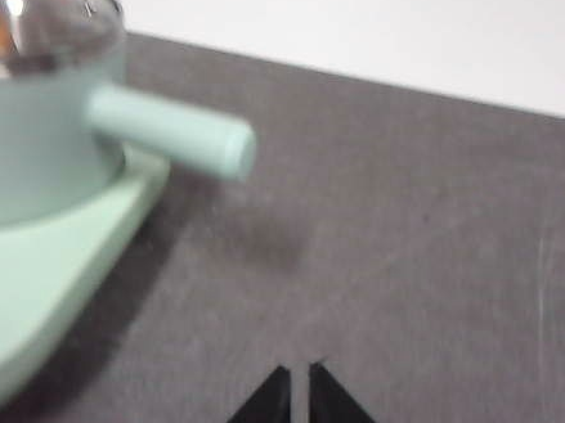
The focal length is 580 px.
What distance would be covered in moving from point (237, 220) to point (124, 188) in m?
0.106

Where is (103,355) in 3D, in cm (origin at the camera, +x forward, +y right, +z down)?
(31.1, -9.6, 7.8)

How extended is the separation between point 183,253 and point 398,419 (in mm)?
176

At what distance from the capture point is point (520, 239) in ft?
1.522

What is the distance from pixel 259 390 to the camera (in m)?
0.106

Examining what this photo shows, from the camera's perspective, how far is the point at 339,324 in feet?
1.166

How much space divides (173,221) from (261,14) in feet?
1.221

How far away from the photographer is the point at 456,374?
33.5 centimetres

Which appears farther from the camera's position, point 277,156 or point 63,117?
point 277,156

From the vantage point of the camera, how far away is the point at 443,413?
31.0cm

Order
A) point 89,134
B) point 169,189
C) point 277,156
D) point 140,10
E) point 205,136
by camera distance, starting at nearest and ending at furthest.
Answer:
1. point 205,136
2. point 89,134
3. point 169,189
4. point 277,156
5. point 140,10

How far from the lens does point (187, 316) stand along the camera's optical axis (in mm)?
343

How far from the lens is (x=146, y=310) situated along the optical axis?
0.343 m

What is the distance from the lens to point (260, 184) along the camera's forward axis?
18.80 inches

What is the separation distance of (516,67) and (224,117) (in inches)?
19.81

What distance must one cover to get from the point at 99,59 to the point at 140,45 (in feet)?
1.368

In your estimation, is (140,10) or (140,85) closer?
(140,85)

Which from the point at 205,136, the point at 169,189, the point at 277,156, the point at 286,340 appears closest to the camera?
the point at 205,136

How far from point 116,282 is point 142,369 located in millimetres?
72

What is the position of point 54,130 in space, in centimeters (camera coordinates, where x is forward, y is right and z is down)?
(29.0, -11.1, -3.9)

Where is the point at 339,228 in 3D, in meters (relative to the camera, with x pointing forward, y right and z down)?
(0.442, 0.043, 0.013)

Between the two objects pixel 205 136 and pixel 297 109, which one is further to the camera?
pixel 297 109

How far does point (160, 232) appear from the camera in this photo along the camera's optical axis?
1.333 feet
